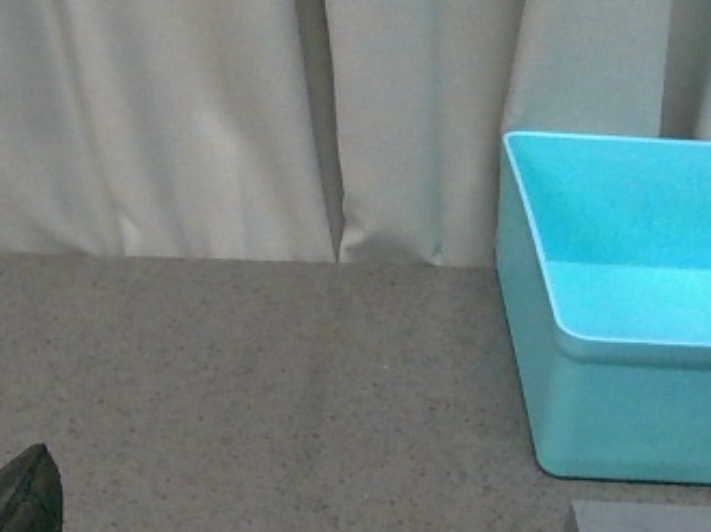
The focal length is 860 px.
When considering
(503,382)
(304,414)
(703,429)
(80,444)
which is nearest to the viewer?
(703,429)

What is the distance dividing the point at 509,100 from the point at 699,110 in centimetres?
14.0

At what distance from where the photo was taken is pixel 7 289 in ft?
1.96

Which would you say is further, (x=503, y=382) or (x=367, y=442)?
(x=503, y=382)

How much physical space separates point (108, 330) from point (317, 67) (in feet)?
0.73

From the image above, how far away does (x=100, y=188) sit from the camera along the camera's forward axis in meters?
0.62

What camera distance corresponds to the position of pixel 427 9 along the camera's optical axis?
1.794ft

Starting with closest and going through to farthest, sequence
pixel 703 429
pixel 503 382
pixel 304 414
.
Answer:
pixel 703 429
pixel 304 414
pixel 503 382

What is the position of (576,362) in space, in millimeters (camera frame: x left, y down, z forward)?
(-106, 47, 414)

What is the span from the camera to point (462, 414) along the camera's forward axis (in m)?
0.51

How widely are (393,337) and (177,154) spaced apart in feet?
0.66

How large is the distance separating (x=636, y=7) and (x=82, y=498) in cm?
44.1

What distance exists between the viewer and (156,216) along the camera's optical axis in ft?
2.07

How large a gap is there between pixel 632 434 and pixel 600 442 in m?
0.02

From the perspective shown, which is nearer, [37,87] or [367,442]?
[367,442]

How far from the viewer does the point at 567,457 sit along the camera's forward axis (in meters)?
0.46

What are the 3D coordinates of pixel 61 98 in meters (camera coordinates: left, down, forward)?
(0.201, -0.115, 0.586)

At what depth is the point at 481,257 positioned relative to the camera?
0.66m

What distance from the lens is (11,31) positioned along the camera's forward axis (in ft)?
1.85

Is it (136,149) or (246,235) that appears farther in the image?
(246,235)

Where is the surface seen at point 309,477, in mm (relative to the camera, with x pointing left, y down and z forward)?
(25, 114, 458)

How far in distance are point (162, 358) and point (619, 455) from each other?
0.28 m

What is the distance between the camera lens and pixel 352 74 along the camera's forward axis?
55.2 centimetres
